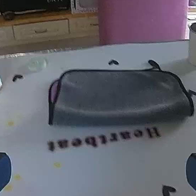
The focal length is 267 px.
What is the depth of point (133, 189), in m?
0.426
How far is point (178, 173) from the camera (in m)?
0.448
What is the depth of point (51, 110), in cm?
56.4
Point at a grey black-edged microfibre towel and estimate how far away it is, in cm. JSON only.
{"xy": [119, 97], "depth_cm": 59.3}
